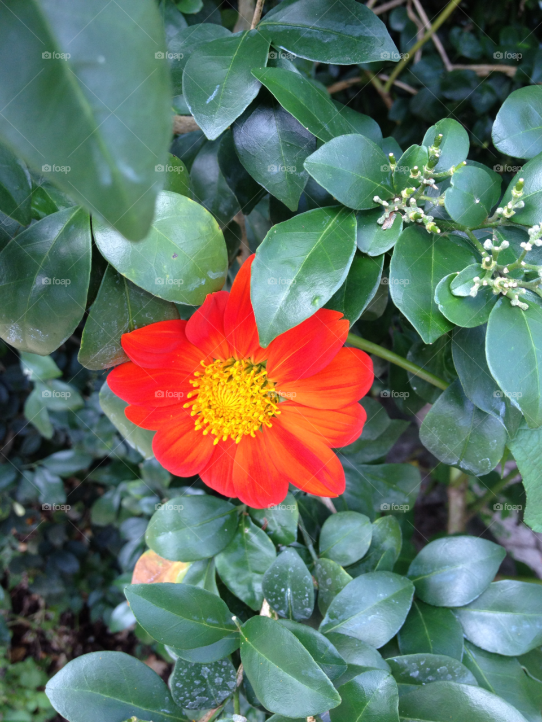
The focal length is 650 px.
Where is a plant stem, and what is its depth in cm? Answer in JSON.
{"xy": [396, 360], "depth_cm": 19.0}
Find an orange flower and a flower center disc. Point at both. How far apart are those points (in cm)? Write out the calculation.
Orange flower: at (246, 397), depth ≈ 18.8 cm
Flower center disc: at (232, 398), depth ≈ 18.8 cm
Difference across the image ≈ 0.4 cm
Depth difference = 18.8 − 18.8 = 0.0 cm
Distance = √(difference across the image² + depth difference²) = √(0.4² + 0.0²) = 0.4 cm
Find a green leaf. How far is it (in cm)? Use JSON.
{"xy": [300, 268], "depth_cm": 15.1}
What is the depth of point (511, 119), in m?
0.166
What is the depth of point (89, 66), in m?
0.100
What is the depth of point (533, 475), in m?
0.167
